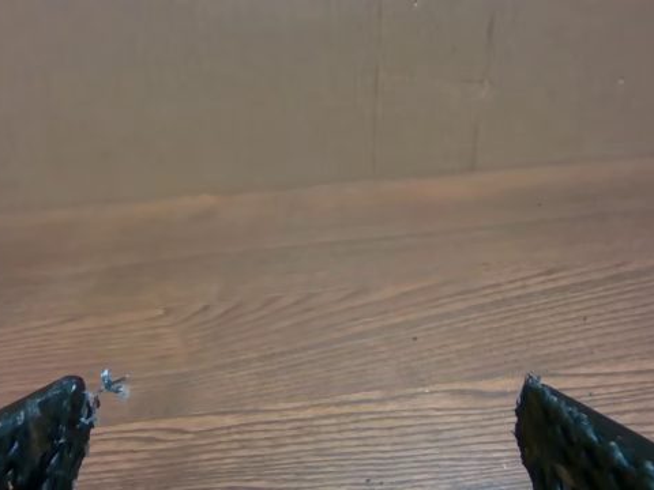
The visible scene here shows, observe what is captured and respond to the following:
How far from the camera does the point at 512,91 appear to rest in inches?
23.71

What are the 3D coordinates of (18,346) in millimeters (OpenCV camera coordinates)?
(-255, 84, 352)

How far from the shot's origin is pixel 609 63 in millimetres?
603

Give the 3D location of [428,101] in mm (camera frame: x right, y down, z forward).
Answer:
(134, -191, 592)

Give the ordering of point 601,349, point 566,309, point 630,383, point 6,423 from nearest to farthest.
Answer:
point 6,423 → point 630,383 → point 601,349 → point 566,309

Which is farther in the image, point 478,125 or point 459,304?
point 478,125

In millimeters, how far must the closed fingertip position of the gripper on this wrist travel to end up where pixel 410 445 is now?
203

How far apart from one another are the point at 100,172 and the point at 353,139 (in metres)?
0.340

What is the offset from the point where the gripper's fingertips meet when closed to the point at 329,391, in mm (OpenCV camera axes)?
(6, 68, 212)

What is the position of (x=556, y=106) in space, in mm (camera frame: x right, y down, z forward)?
(317, -192, 622)

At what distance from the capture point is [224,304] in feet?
1.290

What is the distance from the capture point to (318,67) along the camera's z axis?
55.0 cm

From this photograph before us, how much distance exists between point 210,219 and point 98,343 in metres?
0.222

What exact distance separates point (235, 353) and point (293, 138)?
0.337 metres

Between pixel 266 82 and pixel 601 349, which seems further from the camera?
pixel 266 82

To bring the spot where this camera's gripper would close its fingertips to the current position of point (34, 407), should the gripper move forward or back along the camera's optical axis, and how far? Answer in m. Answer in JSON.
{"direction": "back", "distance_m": 0.021}

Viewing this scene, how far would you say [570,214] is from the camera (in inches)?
20.44

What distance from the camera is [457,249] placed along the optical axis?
18.19 inches

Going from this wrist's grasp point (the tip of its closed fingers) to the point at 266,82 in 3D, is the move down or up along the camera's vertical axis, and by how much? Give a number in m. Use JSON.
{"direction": "up", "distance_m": 0.237}

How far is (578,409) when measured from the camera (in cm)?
8.0

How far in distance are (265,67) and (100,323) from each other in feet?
1.156

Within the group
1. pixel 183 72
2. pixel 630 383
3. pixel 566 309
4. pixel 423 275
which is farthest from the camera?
pixel 183 72

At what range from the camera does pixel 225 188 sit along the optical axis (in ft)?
1.992

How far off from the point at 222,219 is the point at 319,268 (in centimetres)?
16.5

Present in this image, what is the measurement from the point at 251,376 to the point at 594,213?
436 millimetres

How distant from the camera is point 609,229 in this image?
488mm
